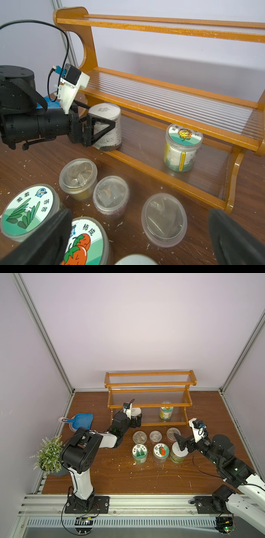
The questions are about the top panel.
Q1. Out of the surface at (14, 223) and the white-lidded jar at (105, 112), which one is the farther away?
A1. The white-lidded jar at (105, 112).

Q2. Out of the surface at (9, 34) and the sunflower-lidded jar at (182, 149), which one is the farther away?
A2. The surface at (9, 34).

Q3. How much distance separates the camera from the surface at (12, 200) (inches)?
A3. About 10.4 inches.

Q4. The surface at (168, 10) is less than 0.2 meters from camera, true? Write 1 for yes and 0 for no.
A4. 0

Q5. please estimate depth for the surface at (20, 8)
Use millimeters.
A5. About 579 millimeters.

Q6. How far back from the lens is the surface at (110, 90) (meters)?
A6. About 0.413 meters.

